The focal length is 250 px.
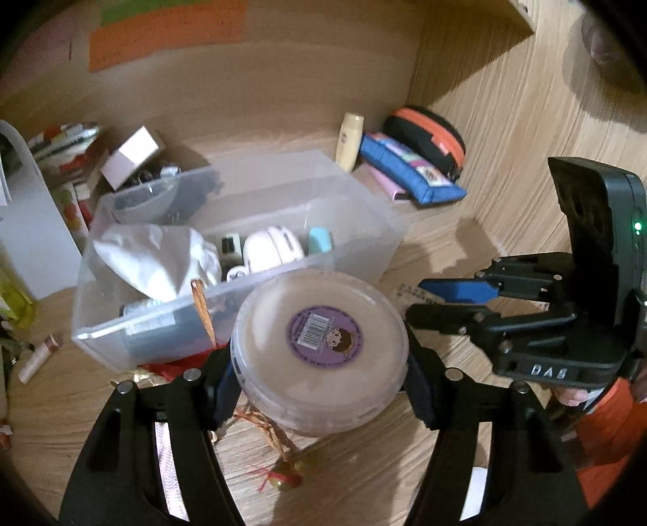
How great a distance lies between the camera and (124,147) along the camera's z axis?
179 mm

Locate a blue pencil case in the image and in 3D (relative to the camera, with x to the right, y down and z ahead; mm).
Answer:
[409,166], at (121, -138, 321)

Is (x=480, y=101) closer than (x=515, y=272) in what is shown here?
No

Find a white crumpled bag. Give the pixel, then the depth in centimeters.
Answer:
(154, 259), 13.3 centimeters

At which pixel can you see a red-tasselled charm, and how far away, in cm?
(283,474), 12.0 cm

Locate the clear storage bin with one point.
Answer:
(364,210)

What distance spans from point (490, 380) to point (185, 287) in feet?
0.896

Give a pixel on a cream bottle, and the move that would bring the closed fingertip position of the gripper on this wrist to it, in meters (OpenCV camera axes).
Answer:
[350,141], offset (0.042, -0.225, 0.226)

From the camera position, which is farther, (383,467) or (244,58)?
(244,58)

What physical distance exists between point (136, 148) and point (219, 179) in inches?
4.20

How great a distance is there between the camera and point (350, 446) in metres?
0.140

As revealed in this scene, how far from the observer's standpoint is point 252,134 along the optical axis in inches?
12.55

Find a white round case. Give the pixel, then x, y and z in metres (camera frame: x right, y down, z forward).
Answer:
(271, 247), at (-0.039, -0.012, 0.184)

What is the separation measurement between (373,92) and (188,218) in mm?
359

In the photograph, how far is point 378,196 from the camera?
36.3 centimetres

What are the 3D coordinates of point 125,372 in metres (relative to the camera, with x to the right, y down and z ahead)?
(-0.157, 0.086, 0.135)

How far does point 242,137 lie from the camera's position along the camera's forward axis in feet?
1.034

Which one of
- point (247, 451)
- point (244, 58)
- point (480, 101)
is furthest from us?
point (480, 101)

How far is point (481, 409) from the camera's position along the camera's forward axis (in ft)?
0.192

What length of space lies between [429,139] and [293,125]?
20.8cm

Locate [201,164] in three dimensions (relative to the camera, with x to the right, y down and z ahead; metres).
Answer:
(-0.177, -0.142, 0.308)

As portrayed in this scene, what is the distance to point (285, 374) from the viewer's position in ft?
0.249

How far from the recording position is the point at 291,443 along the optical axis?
0.450 feet
